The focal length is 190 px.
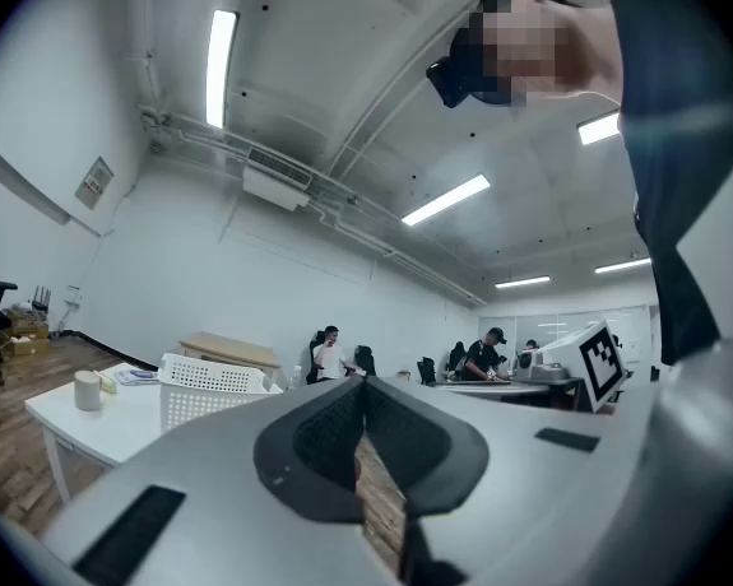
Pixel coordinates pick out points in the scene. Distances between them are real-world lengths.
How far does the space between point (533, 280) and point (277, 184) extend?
5111mm

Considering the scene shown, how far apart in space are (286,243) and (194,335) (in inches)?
73.65

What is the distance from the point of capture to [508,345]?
14.345 ft

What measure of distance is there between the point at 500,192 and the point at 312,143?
297.9 cm

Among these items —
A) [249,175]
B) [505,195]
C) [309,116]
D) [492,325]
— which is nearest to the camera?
[309,116]

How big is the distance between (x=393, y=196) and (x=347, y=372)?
3.09 meters

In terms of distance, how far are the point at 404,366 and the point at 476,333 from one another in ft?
9.44

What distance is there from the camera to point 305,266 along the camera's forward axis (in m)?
3.04

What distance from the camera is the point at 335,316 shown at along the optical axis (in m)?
3.24

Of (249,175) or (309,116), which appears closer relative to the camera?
(309,116)

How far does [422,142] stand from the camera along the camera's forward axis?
208.0cm

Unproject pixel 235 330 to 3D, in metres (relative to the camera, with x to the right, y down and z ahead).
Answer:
(-1.834, 0.547, 2.359)

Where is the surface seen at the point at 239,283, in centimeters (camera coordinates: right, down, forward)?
(-182.9, -12.5, 244.8)

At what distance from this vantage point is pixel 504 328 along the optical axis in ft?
15.22

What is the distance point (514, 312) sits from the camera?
4.56 metres

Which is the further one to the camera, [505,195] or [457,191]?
[505,195]

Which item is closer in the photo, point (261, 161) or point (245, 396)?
point (245, 396)

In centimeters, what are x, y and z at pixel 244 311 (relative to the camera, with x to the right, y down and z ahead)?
(-174.0, 27.8, 245.4)

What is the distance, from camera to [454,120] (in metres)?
1.69

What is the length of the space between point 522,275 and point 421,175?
15.173 ft

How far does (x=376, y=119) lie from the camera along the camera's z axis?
1.80m

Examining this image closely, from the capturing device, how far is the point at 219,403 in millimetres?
385

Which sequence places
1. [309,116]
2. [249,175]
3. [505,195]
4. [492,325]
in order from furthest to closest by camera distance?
[492,325] → [505,195] → [249,175] → [309,116]
